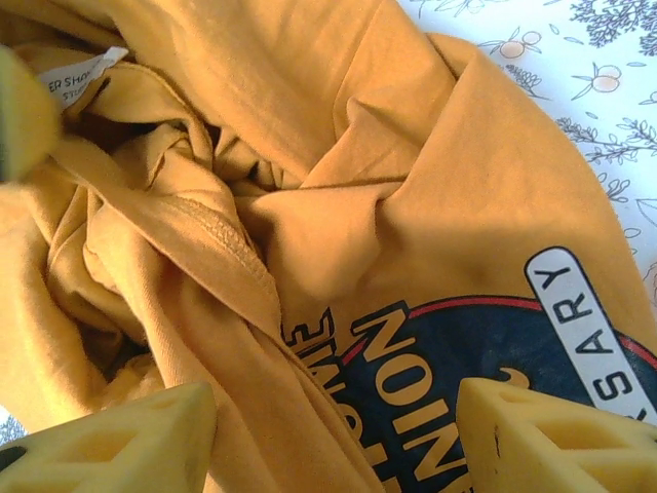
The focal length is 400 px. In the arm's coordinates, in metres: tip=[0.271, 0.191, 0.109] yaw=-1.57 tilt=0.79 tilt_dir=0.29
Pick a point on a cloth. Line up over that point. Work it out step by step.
Cloth: pixel (306, 197)
Going straight down, the gripper lands at: (384, 389)
Error right in the image ~ -0.017 m
Error up in the image ~ 0.064 m
Image right, in the arm's axes = (cos(yaw), sin(yaw)) = (cos(-1.57), sin(-1.57)) = (0.001, -1.000)
Image up, in the arm's axes = (-sin(yaw), cos(yaw)) = (1.000, 0.001)
Move = error right * image right + error up * image up = -0.017 * (0.001, -1.000) + 0.064 * (1.000, 0.001) = (0.064, 0.017) m
Goal = tip + move = (0.271, 0.191) + (0.064, 0.017) = (0.335, 0.208) m
Length of the move = sqrt(0.064**2 + 0.017**2) = 0.066 m
Lined up before the move (within 0.02 m)? 0.066 >= 0.02, so no
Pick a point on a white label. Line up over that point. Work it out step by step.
White label: pixel (559, 282)
Going straight down, the gripper lands at: (384, 389)
Error right in the image ~ 0.067 m
Error up in the image ~ 0.036 m
Image right, in the arm's axes = (cos(yaw), sin(yaw)) = (cos(-1.57), sin(-1.57)) = (0.001, -1.000)
Image up, in the arm's axes = (-sin(yaw), cos(yaw)) = (1.000, 0.001)
Move = error right * image right + error up * image up = 0.067 * (0.001, -1.000) + 0.036 * (1.000, 0.001) = (0.036, -0.067) m
Goal = tip + move = (0.271, 0.191) + (0.036, -0.067) = (0.307, 0.124) m
Length of the move = sqrt(0.036**2 + (-0.067)**2) = 0.076 m
Lined up before the move (within 0.02 m)? 0.076 >= 0.02, so no
